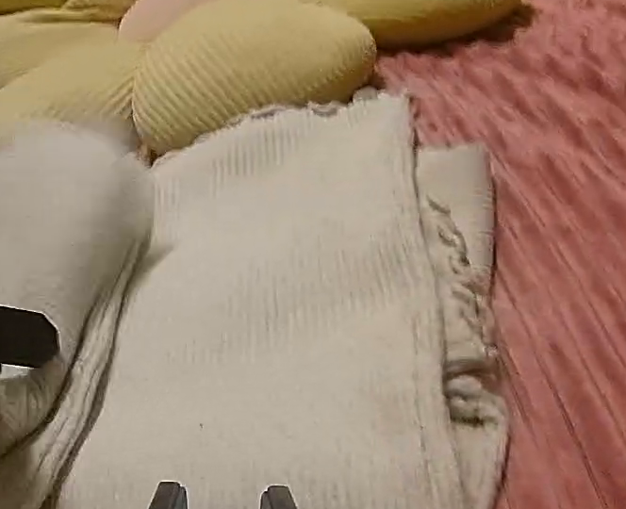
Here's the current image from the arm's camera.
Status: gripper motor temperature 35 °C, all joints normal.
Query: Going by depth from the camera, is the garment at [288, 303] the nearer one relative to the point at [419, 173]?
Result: yes
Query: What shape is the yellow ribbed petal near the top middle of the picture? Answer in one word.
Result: Oval
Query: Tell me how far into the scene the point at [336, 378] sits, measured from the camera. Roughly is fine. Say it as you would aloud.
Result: nine inches
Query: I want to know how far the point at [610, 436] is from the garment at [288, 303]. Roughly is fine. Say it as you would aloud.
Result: five inches
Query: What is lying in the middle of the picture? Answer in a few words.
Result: A folded cream ribbed garment
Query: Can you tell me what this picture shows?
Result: A cream ribbed piece of clothing lies folded on a pinkish-red textured cover, with a yellow padded cushion behind it and gripper tips at the bottom edge.
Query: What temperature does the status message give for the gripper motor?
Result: The gripper motor temperature is 35 °C.
